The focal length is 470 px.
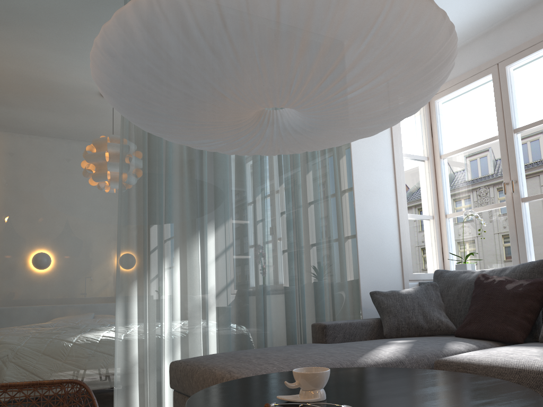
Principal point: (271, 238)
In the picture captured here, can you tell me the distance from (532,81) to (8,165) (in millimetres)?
29968

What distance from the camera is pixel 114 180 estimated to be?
2768 mm

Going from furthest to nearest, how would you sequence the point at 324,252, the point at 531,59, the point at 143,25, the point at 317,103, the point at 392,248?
1. the point at 531,59
2. the point at 392,248
3. the point at 324,252
4. the point at 317,103
5. the point at 143,25

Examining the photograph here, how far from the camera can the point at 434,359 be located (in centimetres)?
229

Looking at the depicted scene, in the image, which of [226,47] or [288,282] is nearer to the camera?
[226,47]

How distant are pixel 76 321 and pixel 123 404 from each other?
535mm

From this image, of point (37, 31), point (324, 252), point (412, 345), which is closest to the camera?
point (412, 345)

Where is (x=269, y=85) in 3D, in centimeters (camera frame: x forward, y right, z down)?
(163, -1, -53)

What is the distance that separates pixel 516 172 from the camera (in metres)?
3.50

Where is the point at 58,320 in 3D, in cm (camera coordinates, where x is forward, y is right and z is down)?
(252, -115, 44)

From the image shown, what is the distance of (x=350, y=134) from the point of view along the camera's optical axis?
217 cm

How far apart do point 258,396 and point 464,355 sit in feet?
4.49

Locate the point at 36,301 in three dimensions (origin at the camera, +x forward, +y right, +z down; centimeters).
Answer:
(248, -124, 33)

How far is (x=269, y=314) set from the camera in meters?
3.16

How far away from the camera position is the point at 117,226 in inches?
108

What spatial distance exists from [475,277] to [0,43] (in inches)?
124

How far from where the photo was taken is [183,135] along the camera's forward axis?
2.09 meters

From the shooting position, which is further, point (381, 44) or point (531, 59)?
point (531, 59)

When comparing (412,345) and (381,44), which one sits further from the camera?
(412,345)

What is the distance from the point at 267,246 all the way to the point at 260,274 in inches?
8.2

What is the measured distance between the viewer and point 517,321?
2.54m

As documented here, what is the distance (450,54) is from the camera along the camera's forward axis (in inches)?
67.7

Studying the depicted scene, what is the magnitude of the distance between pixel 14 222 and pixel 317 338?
6.14 feet
